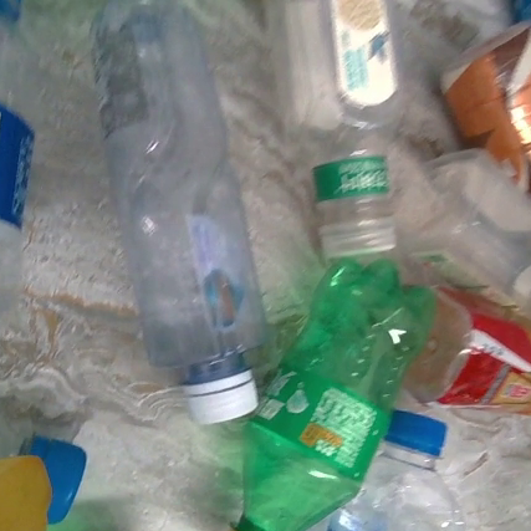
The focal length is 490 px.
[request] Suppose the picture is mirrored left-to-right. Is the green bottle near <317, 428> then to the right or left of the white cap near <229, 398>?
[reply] left
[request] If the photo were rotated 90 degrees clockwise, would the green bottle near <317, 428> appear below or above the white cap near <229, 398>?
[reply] below
